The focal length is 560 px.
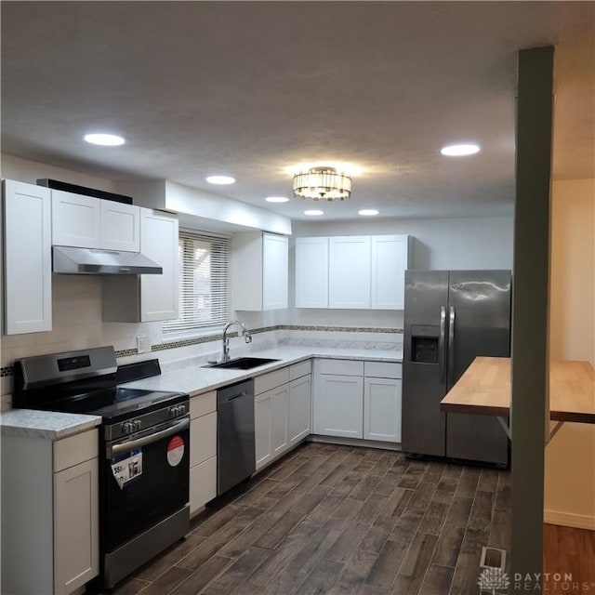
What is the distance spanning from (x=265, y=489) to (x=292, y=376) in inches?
45.1

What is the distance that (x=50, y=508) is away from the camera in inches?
101

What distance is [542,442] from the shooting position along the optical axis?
5.82 ft

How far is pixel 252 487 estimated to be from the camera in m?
4.32

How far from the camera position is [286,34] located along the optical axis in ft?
5.26

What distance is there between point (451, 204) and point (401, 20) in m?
3.44

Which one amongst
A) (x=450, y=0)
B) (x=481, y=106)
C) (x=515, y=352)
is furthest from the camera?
(x=481, y=106)

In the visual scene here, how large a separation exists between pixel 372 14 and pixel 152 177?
98.8 inches

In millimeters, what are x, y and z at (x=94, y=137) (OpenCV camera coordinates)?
(-993, -784, 2717)

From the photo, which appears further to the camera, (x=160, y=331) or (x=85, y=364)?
(x=160, y=331)

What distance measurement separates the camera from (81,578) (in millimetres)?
2701

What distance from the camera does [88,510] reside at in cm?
275

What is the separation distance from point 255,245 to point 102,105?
10.5 feet

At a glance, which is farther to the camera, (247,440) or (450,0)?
(247,440)

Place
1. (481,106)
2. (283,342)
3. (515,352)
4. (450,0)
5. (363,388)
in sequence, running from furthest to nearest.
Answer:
(283,342) → (363,388) → (481,106) → (515,352) → (450,0)

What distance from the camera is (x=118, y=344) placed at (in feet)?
12.6

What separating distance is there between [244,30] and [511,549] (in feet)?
6.00

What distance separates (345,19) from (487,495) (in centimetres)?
375

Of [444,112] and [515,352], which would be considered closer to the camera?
[515,352]

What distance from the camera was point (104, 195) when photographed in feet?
11.1

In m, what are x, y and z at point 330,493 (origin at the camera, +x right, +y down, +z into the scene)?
(0.25, 1.49, 4.24)

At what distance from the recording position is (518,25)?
1544 mm

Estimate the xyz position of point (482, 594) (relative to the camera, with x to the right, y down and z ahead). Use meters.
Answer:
(0.94, 1.51, 2.83)
